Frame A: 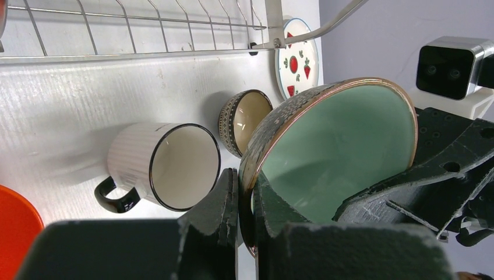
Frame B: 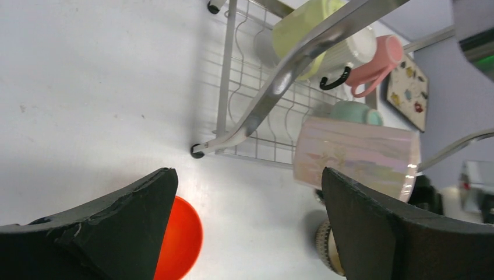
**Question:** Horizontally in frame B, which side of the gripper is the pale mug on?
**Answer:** Right

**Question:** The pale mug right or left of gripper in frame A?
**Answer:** Left

